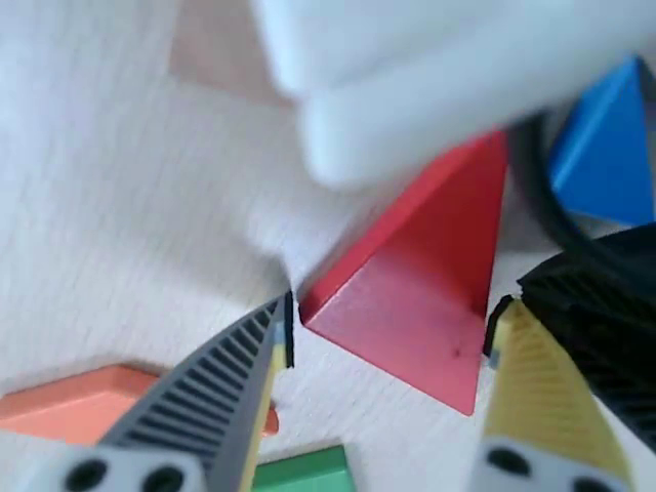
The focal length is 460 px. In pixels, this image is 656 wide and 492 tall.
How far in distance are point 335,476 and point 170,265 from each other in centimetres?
9.4

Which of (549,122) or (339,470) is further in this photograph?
(339,470)

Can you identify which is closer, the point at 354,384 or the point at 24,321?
the point at 24,321

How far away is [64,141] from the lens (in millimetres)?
95

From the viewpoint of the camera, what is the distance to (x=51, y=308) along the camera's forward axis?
11.4cm

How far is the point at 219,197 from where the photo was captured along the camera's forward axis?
10.7cm

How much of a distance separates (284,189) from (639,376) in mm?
87

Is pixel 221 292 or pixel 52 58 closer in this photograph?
pixel 52 58

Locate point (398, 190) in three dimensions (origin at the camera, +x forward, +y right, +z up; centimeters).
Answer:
(11.2, 2.0, 1.2)

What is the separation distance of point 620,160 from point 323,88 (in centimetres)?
7.5

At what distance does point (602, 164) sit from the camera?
11.2cm

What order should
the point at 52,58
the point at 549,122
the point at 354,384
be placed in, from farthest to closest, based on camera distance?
1. the point at 354,384
2. the point at 549,122
3. the point at 52,58

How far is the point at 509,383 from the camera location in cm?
9.4

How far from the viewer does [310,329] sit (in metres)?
0.122

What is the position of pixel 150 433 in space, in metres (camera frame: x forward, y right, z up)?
(0.079, -0.028, -0.033)

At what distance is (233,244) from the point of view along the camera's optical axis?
0.114 meters

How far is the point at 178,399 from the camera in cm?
8.8

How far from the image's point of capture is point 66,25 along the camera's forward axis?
0.085 meters

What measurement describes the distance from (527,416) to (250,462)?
0.168 ft

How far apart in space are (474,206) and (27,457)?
155 mm

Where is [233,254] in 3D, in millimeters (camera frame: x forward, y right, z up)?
(116, -21, -4)

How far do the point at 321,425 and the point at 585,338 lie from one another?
8.6 cm

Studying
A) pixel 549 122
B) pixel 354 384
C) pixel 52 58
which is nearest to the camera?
pixel 52 58
